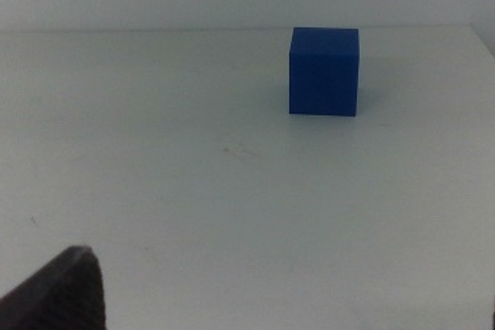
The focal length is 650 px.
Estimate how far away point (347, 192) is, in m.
0.404
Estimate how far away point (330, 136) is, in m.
0.466
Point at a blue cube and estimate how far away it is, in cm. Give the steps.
Position in the image: (323, 46)
Endpoints: (322, 115), (325, 30)
Size in the image = √((325 - 322)² + (115 - 30)²) = 85 px
True size ≈ 6.6 cm
Distance from the camera = focal length · true size / size in the image = 650 · 6.6 / 85 = 50.5 cm
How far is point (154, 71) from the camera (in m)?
0.571
